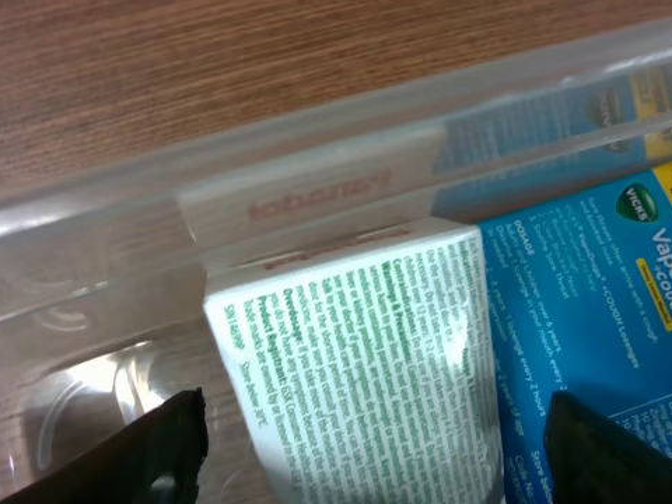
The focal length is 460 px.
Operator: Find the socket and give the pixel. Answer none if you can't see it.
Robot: none
